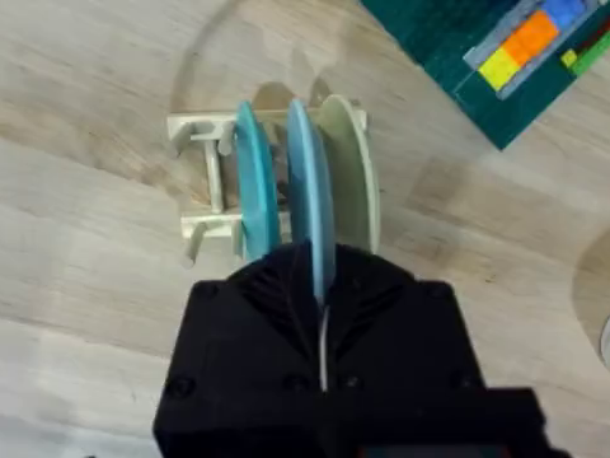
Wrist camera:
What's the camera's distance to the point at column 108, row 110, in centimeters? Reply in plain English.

From the viewpoint of this photo, the point at column 108, row 110 is 29.8cm away.

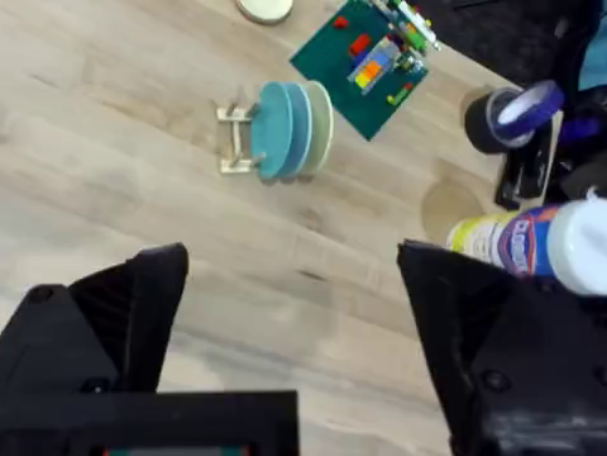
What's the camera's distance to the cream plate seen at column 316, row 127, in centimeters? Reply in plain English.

From the viewpoint of this photo, the cream plate seen at column 316, row 127 is 53.3cm away.

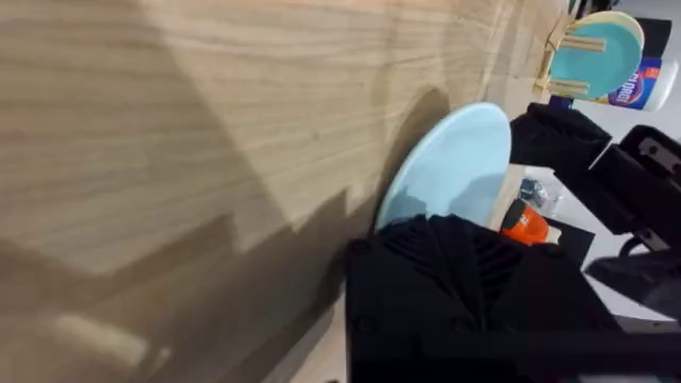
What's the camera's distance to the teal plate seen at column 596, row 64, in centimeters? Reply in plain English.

From the viewpoint of this photo, the teal plate seen at column 596, row 64 is 58.0cm away.

